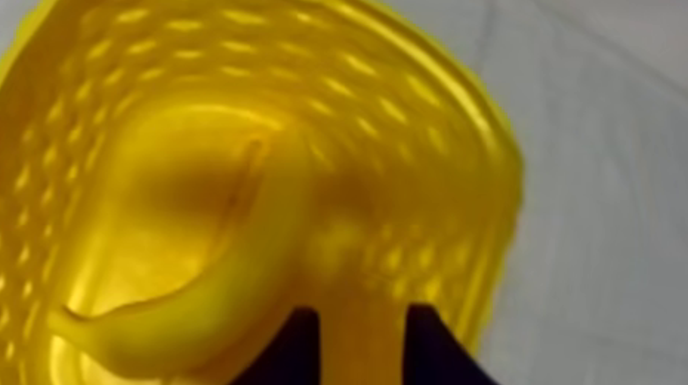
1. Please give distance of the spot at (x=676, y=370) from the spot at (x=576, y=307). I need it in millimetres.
about 97 mm
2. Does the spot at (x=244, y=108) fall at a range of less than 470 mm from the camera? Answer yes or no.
yes
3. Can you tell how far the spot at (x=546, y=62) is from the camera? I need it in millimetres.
about 335 mm
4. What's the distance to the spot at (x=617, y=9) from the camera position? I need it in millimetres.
about 334 mm
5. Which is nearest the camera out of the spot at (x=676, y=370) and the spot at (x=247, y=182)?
the spot at (x=247, y=182)
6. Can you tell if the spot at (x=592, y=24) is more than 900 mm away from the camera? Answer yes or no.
no
